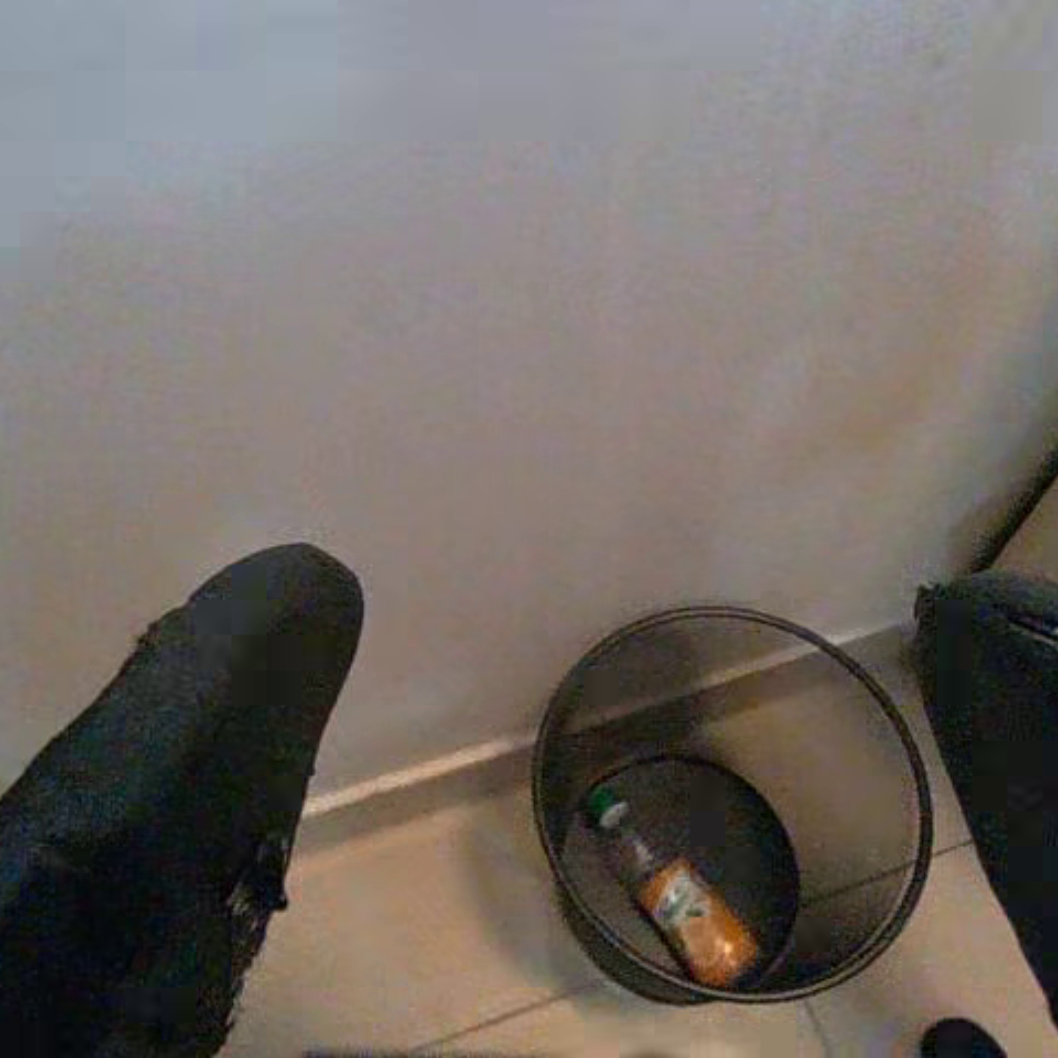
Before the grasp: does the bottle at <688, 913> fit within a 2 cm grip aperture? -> No
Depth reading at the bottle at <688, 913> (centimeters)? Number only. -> 69.1
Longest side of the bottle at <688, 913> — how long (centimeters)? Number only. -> 17.7
